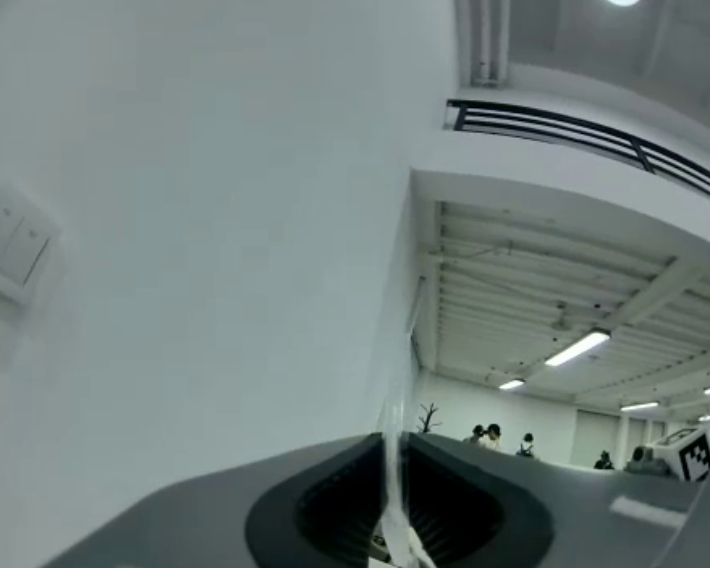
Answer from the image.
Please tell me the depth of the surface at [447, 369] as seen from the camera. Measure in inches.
It's 208.5 inches away.
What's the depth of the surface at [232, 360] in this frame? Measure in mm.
I'd estimate 441 millimeters.
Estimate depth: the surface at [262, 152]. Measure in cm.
Its depth is about 43.2 centimeters.
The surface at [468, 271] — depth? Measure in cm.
Depth: 214.9 centimeters.
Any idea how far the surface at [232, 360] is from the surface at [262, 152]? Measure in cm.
My estimate is 39.0 centimeters.
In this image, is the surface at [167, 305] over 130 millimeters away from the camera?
Yes.
